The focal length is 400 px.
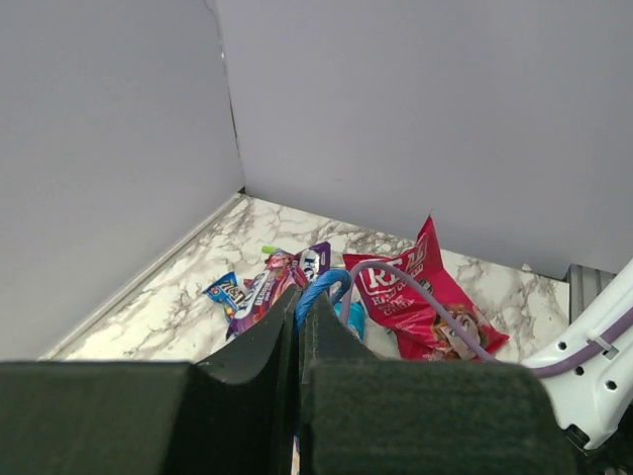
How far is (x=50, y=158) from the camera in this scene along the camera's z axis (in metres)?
0.557

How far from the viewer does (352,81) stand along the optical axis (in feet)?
2.386

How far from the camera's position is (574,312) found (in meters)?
0.654

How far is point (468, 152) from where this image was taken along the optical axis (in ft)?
2.307

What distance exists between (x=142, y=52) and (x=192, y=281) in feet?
1.301

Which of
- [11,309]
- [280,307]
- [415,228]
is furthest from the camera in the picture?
[415,228]

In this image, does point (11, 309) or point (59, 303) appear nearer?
point (11, 309)

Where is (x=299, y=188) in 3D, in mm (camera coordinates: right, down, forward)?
(-40, -115, 938)

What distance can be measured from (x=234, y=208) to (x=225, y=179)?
7.6 centimetres

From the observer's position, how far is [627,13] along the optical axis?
1.658ft

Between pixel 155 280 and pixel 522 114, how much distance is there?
69.9cm

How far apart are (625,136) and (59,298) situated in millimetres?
906

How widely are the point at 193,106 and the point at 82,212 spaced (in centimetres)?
29.7

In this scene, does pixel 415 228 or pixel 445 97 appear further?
pixel 415 228

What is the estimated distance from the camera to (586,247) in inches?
27.72

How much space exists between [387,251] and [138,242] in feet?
1.568

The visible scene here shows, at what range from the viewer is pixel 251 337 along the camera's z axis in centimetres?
9.3

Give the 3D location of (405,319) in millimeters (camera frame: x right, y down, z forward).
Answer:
(127, 117, 559)

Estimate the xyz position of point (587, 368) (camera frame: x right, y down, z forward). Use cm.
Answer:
(18.5, 8.9, 26.2)

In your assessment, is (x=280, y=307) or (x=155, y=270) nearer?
(x=280, y=307)

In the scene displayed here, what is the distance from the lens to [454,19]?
0.597 metres

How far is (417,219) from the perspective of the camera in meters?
0.835

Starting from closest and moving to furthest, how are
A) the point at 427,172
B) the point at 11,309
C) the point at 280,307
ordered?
the point at 280,307, the point at 11,309, the point at 427,172
